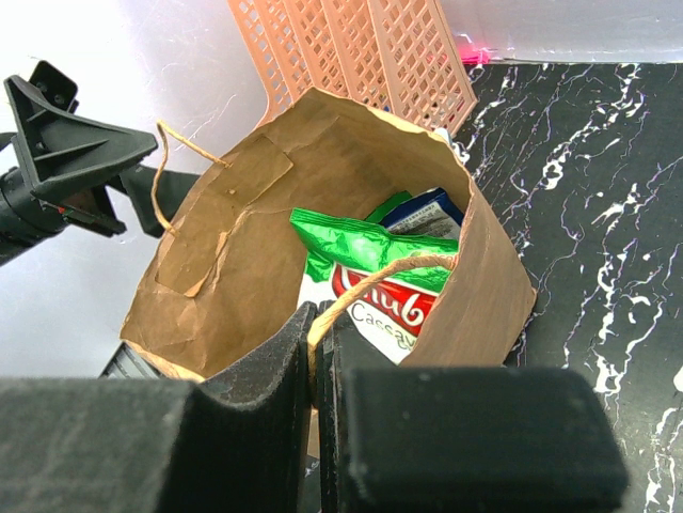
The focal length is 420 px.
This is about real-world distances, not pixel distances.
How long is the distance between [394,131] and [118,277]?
676 millimetres

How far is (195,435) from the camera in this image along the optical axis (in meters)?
0.039

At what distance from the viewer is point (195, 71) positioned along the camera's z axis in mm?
754

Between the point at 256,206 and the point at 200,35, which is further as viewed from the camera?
the point at 200,35

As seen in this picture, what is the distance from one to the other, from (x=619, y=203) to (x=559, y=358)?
0.188 metres

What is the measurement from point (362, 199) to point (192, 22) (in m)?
0.553

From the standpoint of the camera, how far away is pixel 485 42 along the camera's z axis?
657 millimetres

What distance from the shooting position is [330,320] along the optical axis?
0.395 feet

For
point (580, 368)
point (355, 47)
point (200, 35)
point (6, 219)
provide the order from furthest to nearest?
point (200, 35) > point (355, 47) > point (580, 368) > point (6, 219)

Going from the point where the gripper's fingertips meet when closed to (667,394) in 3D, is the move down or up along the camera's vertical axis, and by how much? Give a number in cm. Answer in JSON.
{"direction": "down", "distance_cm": 10.2}

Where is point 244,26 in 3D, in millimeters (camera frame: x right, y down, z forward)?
(-158, -380, 676)

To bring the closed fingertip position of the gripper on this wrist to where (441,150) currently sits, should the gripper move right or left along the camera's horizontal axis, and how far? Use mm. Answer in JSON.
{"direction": "right", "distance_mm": 72}

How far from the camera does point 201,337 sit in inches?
13.32

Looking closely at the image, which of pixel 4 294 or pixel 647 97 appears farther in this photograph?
pixel 4 294

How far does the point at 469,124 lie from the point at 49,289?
2.408ft

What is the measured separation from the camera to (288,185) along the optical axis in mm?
365

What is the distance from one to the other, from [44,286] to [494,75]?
0.807 meters

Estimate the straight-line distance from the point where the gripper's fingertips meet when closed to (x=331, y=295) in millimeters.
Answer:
244

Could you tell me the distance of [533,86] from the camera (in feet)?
1.955

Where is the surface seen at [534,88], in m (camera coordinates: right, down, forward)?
(0.273, -0.245, 0.593)

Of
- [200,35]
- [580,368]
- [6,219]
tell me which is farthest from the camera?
[200,35]

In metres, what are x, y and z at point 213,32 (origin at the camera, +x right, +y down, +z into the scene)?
(-0.233, -0.412, 0.754)

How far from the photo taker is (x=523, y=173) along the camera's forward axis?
0.541m

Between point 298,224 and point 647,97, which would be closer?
point 298,224

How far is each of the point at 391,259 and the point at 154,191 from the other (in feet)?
0.711

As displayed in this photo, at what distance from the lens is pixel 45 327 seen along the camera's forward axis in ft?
2.353

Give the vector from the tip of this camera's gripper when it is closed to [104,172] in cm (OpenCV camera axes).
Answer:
(-15.5, -7.7, 13.6)
